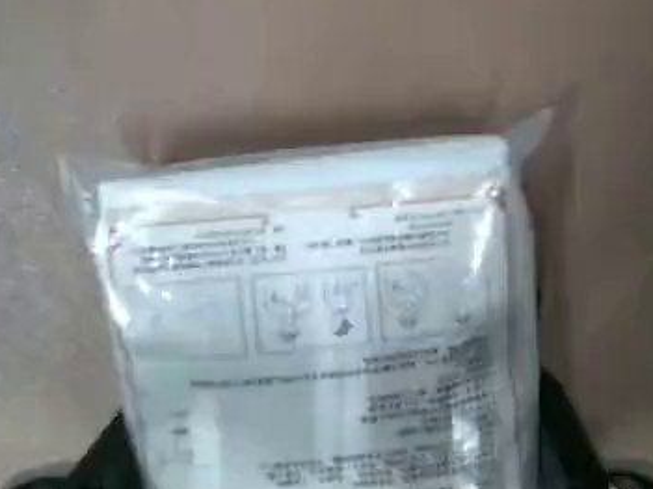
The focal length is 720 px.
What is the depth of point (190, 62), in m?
0.131
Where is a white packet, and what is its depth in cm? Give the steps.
Location: (326, 348)
Opposite edges: (126, 404), (537, 347)
Apparent span = sqrt((537 - 126)^2 + (404 - 347)^2) = 415 px
Actual span ≈ 6.8 cm
Distance = focal length * actual span / apparent span = 720 * 6.8 / 415 = 11.8 cm
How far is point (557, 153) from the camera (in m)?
0.134
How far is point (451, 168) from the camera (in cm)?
11.3
